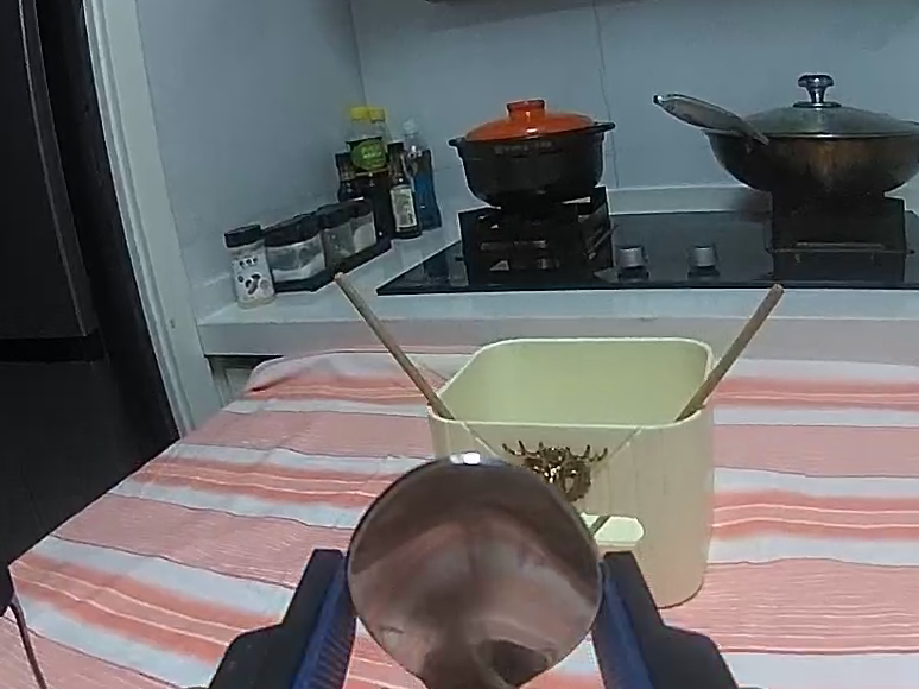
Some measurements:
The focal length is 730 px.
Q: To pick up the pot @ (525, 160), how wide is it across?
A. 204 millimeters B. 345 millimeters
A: A. 204 millimeters
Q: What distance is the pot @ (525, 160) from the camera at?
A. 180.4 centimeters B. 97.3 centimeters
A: B. 97.3 centimeters
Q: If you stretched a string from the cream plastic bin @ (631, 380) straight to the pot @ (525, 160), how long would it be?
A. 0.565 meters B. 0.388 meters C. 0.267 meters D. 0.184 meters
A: A. 0.565 meters
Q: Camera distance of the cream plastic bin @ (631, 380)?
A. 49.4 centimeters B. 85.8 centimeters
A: A. 49.4 centimeters
